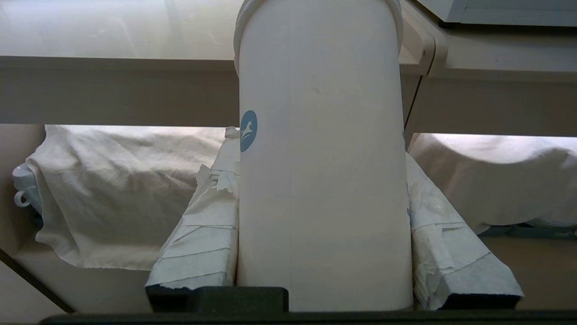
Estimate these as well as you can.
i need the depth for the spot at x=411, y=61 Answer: 356 millimeters
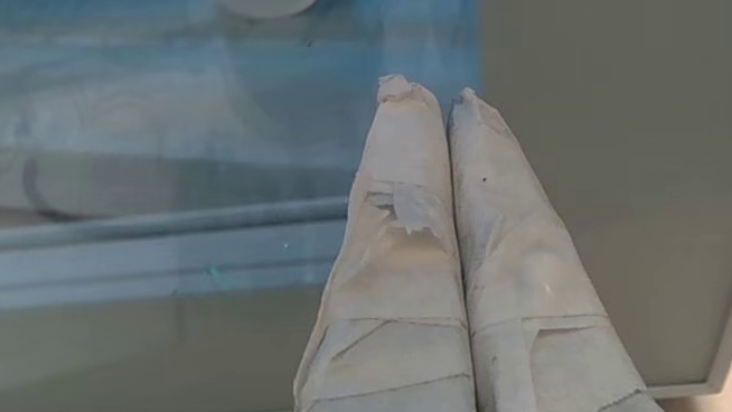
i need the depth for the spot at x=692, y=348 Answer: 195 millimeters
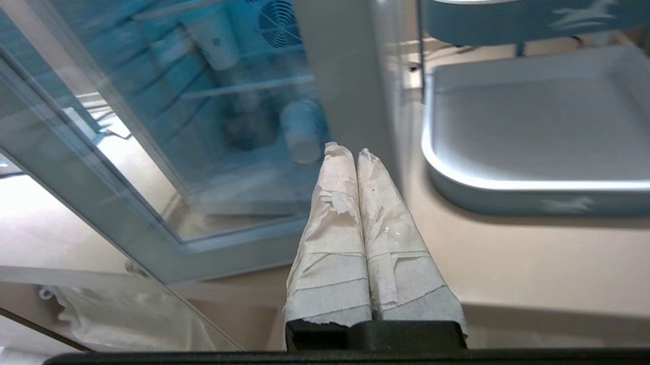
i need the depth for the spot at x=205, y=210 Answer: 584 millimeters
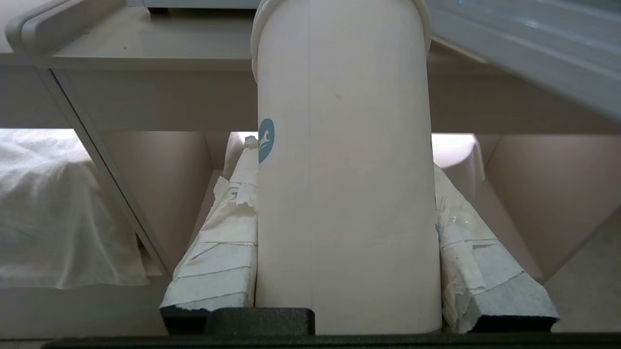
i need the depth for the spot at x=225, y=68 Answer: 347 millimeters
